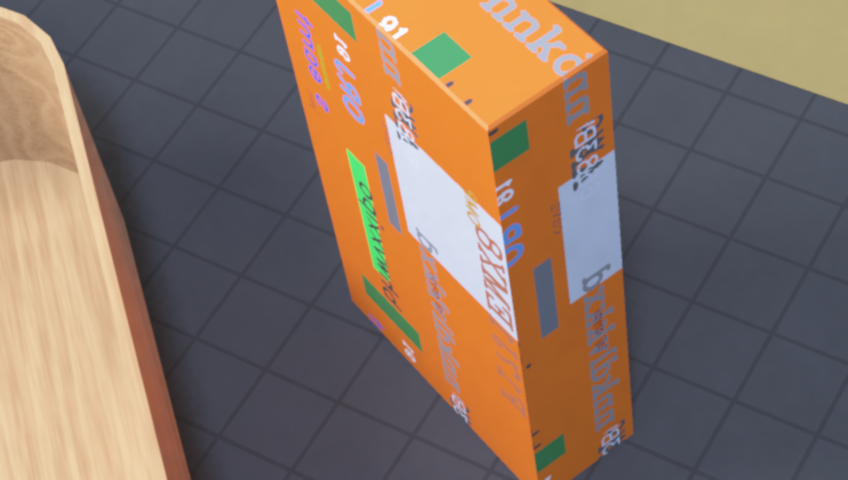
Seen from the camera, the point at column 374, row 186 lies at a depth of 563mm.
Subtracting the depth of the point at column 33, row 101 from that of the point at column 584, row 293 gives -128mm.
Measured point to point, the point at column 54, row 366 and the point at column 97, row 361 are 14mm apart.
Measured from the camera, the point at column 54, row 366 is 648mm away.
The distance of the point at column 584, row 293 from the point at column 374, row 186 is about 66mm.
